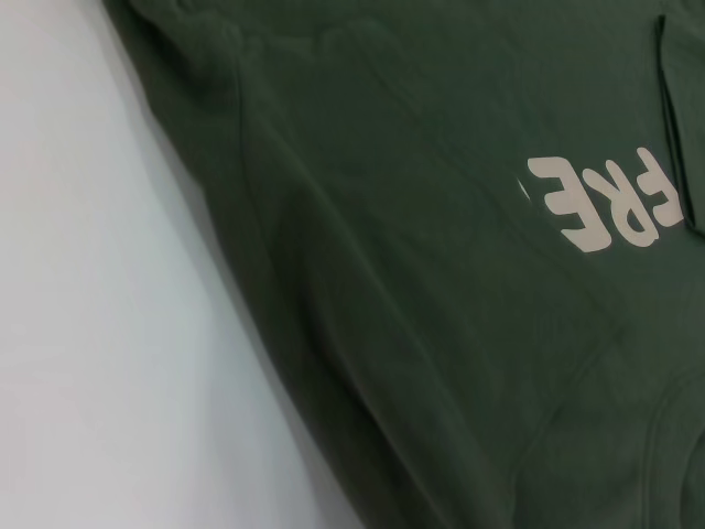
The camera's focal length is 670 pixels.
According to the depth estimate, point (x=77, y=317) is 199 mm from the camera.
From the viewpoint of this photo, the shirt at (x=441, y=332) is 249 mm away.
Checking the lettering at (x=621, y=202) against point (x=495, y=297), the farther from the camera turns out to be the lettering at (x=621, y=202).
